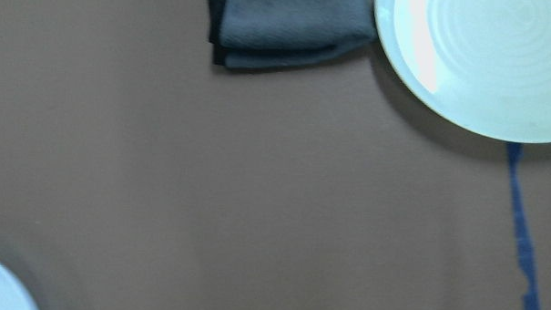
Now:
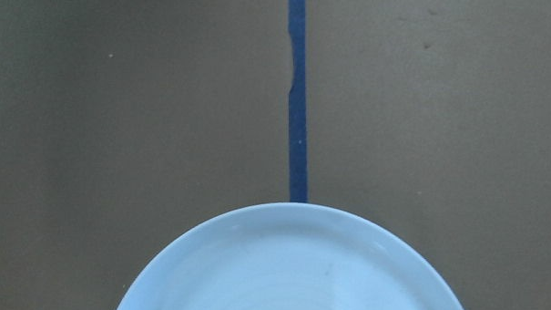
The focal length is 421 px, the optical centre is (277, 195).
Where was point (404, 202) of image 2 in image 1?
[28, 230]
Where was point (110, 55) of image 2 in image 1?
out of view
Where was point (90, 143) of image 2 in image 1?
out of view
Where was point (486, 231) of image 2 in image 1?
[83, 249]
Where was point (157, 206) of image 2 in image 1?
out of view
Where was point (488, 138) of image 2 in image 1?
[90, 178]
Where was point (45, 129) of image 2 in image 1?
out of view
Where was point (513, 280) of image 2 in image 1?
[98, 286]
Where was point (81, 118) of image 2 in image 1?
out of view
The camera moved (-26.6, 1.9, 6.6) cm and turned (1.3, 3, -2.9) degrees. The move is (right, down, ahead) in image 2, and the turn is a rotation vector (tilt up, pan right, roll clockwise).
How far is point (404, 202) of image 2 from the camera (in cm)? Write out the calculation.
Same point in image 1: (28, 230)
Lens distortion: small
Corrected for the turn = (28, 230) rotated by (-1.3, -3, 2.9) degrees = (-5, 227)
Shift in x = -5 - 404 = -409 px
Pixels from centre = -5 - 277 = -282 px
Depth = (focal length × move right - pixels from centre × move ahead) / shift = (421 × (-26.6) - (-282) × 6.6) / (-409) = (-11198.6 - (-1861.2)) / (-409) = -9337.4 / (-409) = 22.8 cm
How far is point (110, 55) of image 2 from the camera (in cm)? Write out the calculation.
Same point in image 1: out of view, so can't triangulate
Depth ≈ 24.8 cm
